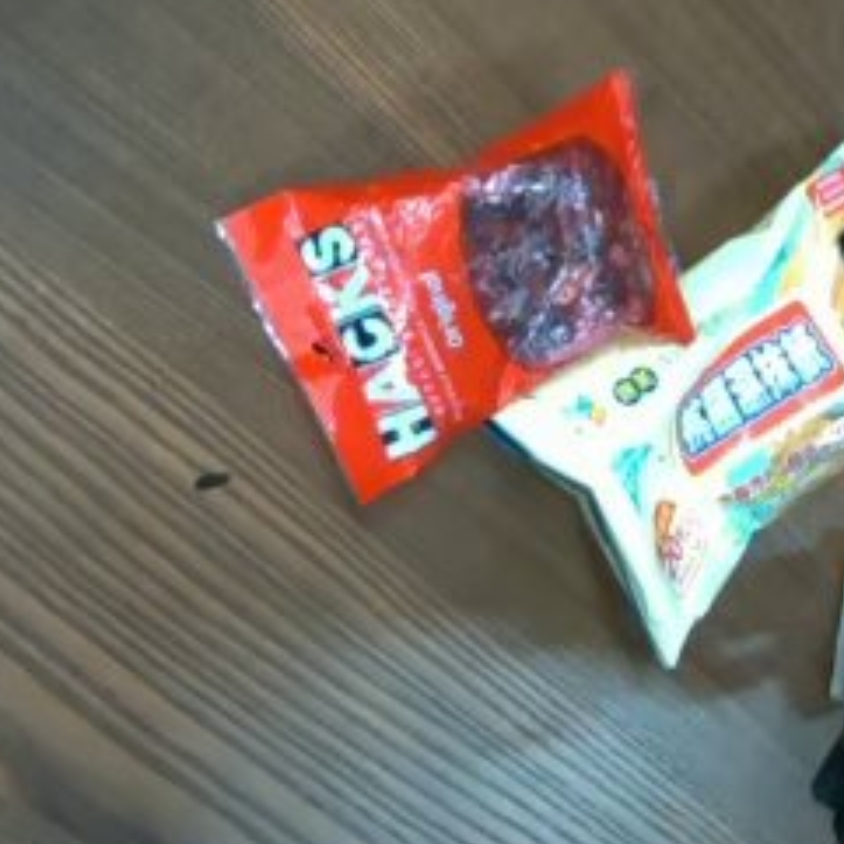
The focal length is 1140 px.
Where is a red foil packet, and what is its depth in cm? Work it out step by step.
Pixel: (446, 281)
Edges: (291, 362), (648, 184)
Size in the image = sqrt((648 - 291)**2 + (362 - 184)**2) = 399 px
Actual size ~ 15.3 cm
Depth = focal length * actual size / size in the image = 1140 * 15.3 / 399 = 43.7 cm
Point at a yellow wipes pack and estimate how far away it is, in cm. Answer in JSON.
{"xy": [695, 432], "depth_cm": 47.1}
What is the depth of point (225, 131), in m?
0.403
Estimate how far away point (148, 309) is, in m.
0.397
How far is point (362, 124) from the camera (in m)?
0.425
